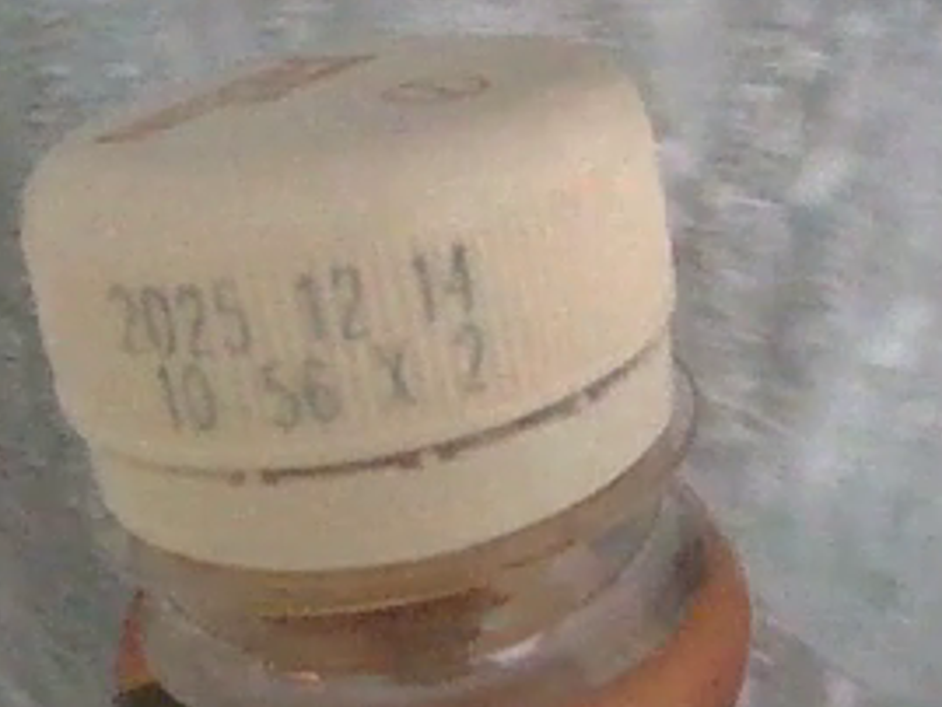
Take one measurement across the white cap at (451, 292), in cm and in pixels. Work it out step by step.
Actual span: about 3.1 cm
Opposite edges: (49, 358), (671, 257)
Span in pixels = sqrt((671 - 49)^2 + (358 - 257)^2) = 630 px
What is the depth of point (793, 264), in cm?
18.5
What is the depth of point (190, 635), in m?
0.072
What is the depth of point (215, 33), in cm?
12.6
